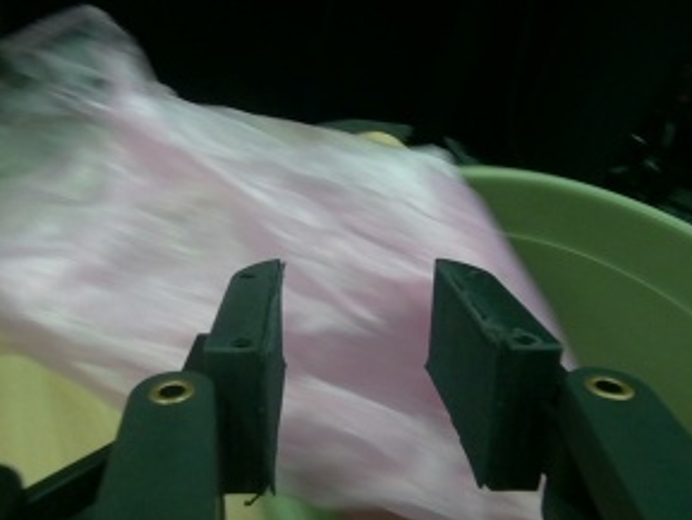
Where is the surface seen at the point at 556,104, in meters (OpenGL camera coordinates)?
(0.569, 0.422, -1.449)

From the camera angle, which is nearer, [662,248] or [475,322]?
[475,322]

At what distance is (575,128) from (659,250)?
1373 mm

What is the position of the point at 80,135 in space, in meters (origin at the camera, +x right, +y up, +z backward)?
(-0.092, 0.043, -0.174)

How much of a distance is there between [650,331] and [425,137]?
1.439m

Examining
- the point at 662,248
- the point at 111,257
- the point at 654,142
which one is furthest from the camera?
the point at 654,142

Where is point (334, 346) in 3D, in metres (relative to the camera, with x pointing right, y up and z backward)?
(-0.003, -0.024, -0.142)

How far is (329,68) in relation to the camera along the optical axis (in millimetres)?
1414

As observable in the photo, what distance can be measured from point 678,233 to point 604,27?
1.301m

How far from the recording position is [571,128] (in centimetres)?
147.1

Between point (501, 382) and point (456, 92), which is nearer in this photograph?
point (501, 382)

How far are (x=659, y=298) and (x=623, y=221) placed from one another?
3.9 centimetres

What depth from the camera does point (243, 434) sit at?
0.233 feet

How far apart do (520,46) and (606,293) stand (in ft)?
4.271

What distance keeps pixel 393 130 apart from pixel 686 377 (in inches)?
58.76

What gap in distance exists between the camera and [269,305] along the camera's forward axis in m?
0.083

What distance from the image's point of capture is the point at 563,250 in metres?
0.251

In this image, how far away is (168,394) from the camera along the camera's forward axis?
0.065 m

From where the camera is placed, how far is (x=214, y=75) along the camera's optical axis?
4.245 ft

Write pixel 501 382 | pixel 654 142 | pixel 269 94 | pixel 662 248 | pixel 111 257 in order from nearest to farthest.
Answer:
1. pixel 501 382
2. pixel 111 257
3. pixel 662 248
4. pixel 269 94
5. pixel 654 142

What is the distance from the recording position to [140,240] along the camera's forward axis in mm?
166

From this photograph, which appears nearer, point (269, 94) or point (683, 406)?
point (683, 406)

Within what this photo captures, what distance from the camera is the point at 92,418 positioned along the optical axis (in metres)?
0.325
